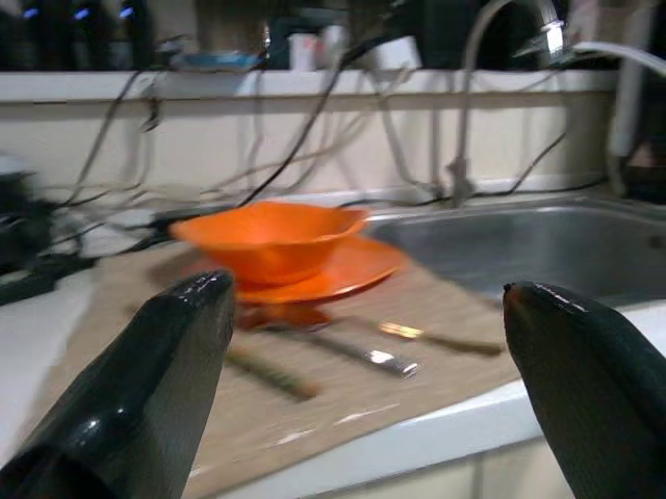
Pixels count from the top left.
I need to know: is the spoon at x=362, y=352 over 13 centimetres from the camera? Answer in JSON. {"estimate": true}
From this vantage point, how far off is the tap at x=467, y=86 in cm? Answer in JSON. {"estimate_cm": 69.4}
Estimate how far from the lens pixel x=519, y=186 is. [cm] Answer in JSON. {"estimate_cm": 85.2}
